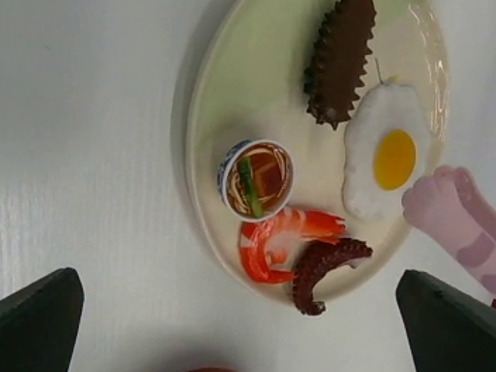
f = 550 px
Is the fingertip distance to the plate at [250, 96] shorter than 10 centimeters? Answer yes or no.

No

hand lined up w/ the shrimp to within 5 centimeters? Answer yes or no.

No

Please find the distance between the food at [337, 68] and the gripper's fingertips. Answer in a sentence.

The straight-line distance between the gripper tips and the food at [337, 68] is 17.2 centimeters.

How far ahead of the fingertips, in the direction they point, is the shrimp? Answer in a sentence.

In the gripper's forward direction, the gap from the tips to the shrimp measures 10.1 centimeters.

